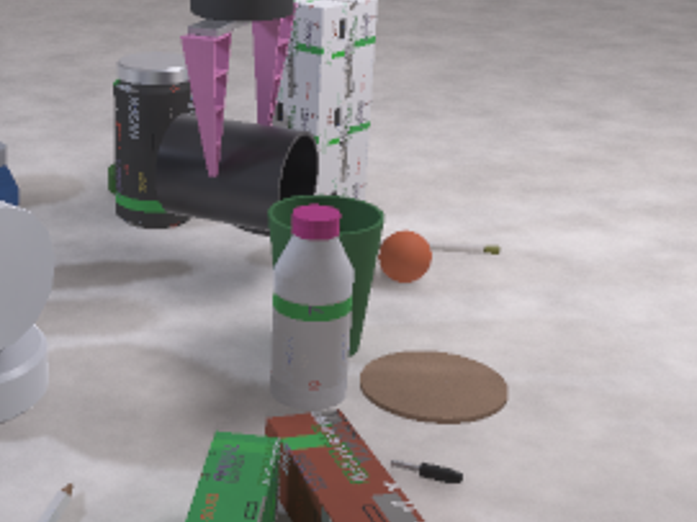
Operator: Pixel (574, 420) is further than pixel (214, 492) by how much?
Robot: The distance from the camera to pixel (574, 420) exceeds that to pixel (214, 492) by 20.0cm.
Operator: Compare the depth of the coaster seen at (433, 387) and pixel (132, 165). Which is farther?
Robot: Between the coaster seen at (433, 387) and pixel (132, 165), the one lying at greater depth is pixel (132, 165).
Operator: How far would I have to move to get from the mug seen at (237, 171) to pixel (168, 47) in a straight line?
Robot: The distance from the mug seen at (237, 171) to pixel (168, 47) is 85.8cm.
Operator: What's the depth of the mug seen at (237, 171) in this frame?
Robot: The mug seen at (237, 171) appears at a camera distance of 98.2cm.
Operator: Which is farther out, pixel (338, 93) or pixel (168, 47)?
Robot: Between pixel (338, 93) and pixel (168, 47), the object deeper in the scene is pixel (168, 47).
Operator: Measure the straight-line distance from pixel (214, 492) to the coaster seen at (433, 387).
Robot: Pixel (214, 492) and the coaster seen at (433, 387) are 25.6cm apart.
Operator: pixel (291, 461) vs pixel (387, 245), which is further away
Robot: Comparing how far pixel (291, 461) and pixel (387, 245) are from the camera, the farther is pixel (387, 245).
